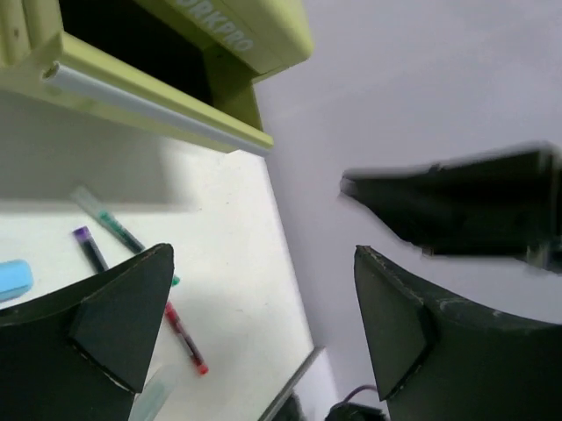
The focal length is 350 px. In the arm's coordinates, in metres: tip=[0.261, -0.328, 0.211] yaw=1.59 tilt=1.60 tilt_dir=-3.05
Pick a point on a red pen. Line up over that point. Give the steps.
Red pen: pixel (172, 317)
Where the gripper would land: left of the image
Gap right in the image: about 0.144 m
Gap up in the image: about 0.075 m
Image right, in the arm's axes = (cos(yaw), sin(yaw)) = (cos(1.59), sin(1.59)) = (-0.019, 1.000)
Image up, in the arm's axes = (-sin(yaw), cos(yaw)) = (-1.000, -0.019)
Move = gap right * image right + gap up * image up = 0.144 * (-0.019, 1.000) + 0.075 * (-1.000, -0.019) = (-0.078, 0.143) m
Goal = tip + move = (0.261, -0.328) + (-0.078, 0.143) = (0.183, -0.185) m
Distance to move = sqrt((-0.078)^2 + 0.143^2) = 0.163 m
Lined up before the move (within 0.02 m)? 0.163 >= 0.02, so no
